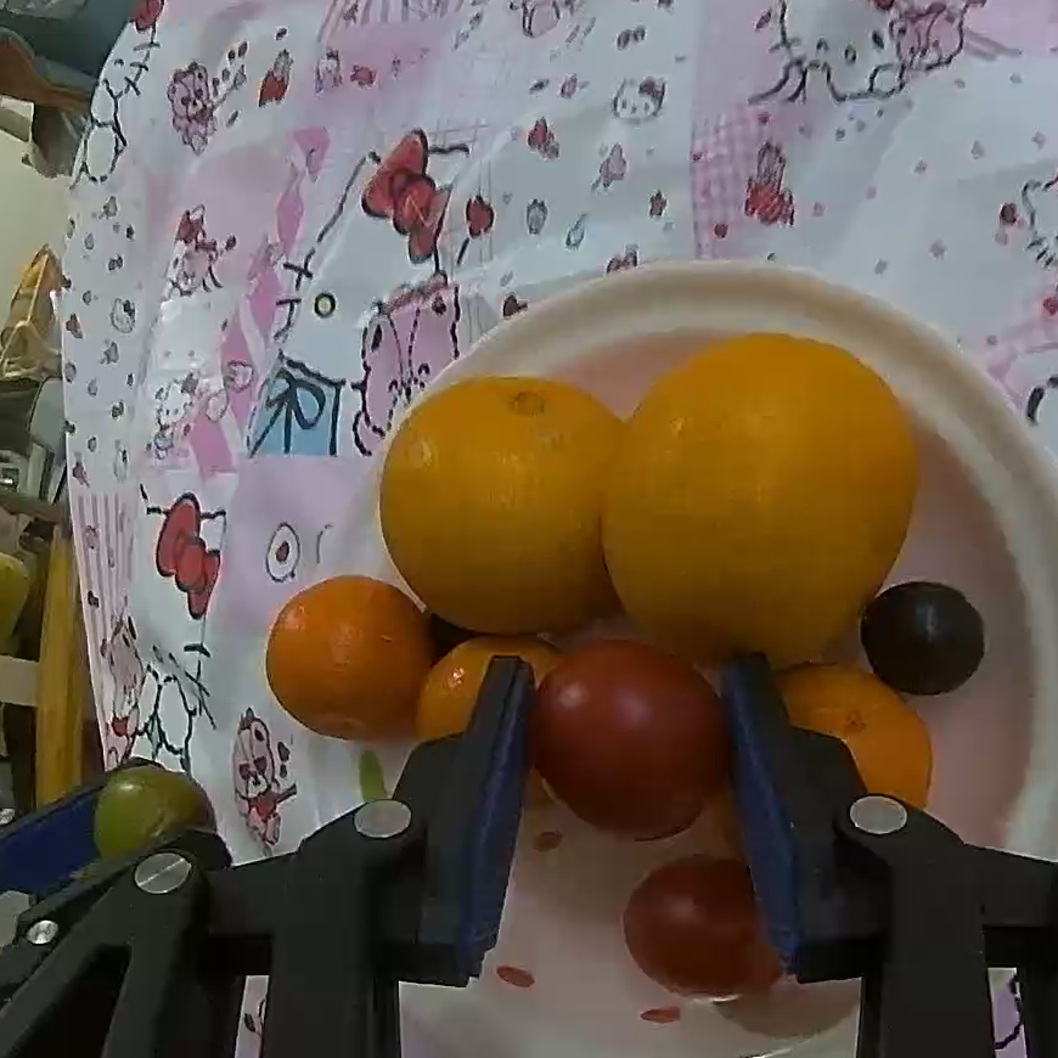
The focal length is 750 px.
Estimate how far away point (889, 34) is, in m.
0.170
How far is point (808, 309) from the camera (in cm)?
15.5
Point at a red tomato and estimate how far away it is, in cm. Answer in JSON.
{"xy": [630, 741], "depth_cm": 10.5}
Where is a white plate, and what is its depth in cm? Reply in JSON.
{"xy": [563, 1020], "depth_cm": 14.1}
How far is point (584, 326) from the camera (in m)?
0.185
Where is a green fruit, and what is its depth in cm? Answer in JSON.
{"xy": [144, 806], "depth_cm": 13.2}
